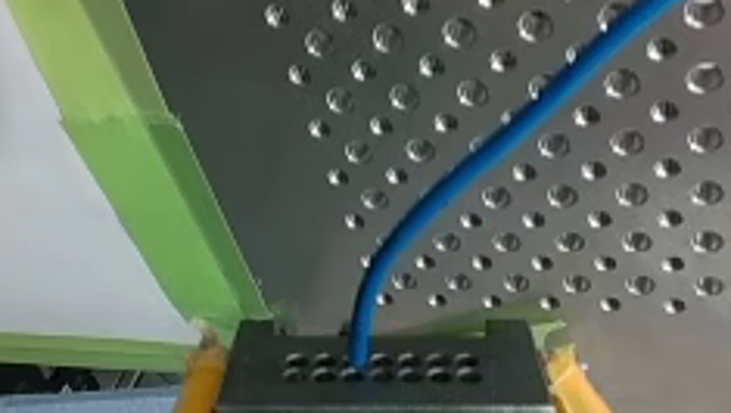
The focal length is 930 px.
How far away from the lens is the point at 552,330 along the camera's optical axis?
1.094ft

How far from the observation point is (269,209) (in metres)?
0.324

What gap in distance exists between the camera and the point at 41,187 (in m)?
0.349

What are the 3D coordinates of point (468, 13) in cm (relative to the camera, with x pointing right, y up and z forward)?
(2.7, 5.0, 24.8)

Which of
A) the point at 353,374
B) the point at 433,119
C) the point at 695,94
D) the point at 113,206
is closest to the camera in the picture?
the point at 353,374

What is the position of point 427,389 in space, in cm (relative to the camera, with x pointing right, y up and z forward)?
(0.7, -2.2, 11.1)

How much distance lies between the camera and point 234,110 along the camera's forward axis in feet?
0.966

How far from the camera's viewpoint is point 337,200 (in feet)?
1.023

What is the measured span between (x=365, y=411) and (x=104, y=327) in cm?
32.8

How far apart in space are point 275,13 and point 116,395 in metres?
0.243

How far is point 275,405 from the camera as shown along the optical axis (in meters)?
0.108

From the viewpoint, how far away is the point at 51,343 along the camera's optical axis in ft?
1.442

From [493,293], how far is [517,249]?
26 millimetres

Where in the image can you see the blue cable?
(511, 125)

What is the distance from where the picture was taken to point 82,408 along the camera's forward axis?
44.1 centimetres

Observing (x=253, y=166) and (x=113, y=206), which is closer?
(x=253, y=166)

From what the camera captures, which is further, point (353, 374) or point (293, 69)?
point (293, 69)

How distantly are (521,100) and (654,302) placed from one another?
9.3 cm
